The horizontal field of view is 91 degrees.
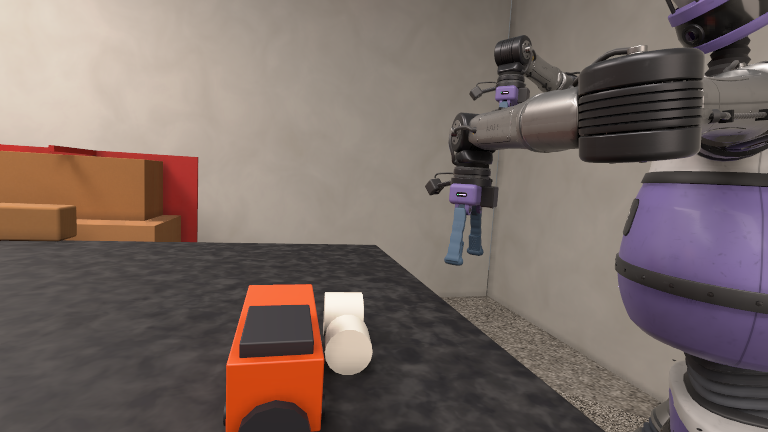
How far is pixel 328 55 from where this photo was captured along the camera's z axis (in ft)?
10.13

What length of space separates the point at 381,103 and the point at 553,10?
1.48m

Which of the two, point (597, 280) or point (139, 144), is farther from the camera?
point (139, 144)

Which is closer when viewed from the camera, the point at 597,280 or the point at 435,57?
the point at 597,280

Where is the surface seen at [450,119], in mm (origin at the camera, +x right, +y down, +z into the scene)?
(593, -860, 3398)

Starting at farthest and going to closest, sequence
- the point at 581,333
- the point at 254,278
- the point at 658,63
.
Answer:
the point at 581,333 → the point at 254,278 → the point at 658,63

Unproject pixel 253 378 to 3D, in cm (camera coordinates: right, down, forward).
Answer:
(-12.3, 15.3, 35.9)

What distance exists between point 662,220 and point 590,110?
47.6cm

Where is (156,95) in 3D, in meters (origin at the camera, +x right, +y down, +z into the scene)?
(-1.685, -0.893, 2.823)

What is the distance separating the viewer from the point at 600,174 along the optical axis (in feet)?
7.88

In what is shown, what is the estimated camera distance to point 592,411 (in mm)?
1852

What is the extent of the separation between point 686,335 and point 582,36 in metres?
2.55

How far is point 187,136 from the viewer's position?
290.3 centimetres

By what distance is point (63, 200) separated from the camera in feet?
5.66

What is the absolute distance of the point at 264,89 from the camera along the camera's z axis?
9.839 feet

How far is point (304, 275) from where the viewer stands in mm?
1076

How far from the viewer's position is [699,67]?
1.002 feet

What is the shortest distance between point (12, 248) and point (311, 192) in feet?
6.81

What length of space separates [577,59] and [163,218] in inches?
109.23

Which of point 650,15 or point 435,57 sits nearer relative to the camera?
point 650,15

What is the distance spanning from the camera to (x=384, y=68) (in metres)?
3.21

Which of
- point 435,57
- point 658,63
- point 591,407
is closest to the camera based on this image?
point 658,63

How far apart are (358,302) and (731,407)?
69.5 centimetres
